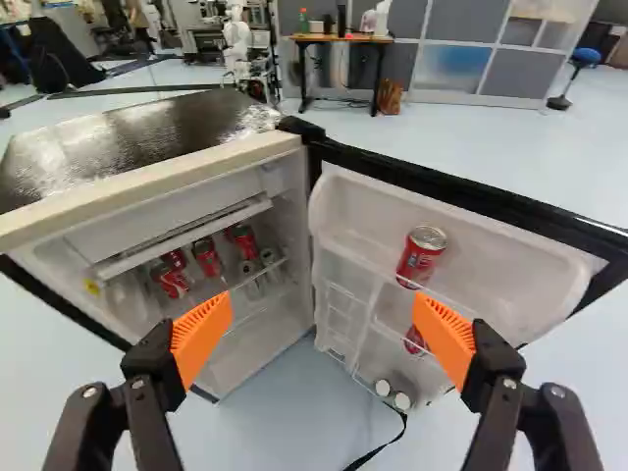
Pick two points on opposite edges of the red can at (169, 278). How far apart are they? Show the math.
Real size ≈ 5.6 cm
Opposite edges: (161, 286), (178, 270)
Size in the image = sqrt((178 - 161)^2 + (286 - 270)^2) = 23 px
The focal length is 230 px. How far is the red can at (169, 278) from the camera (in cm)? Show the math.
Depth = focal length * real size / size in the image = 230 * 5.6 / 23 = 56.0 cm
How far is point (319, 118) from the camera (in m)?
2.78
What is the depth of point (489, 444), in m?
0.08
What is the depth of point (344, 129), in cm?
256.2
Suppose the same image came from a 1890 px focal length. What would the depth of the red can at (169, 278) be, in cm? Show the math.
Depth = focal length * real size / size in the image = 1890 * 5.6 / 23 = 460.2 cm
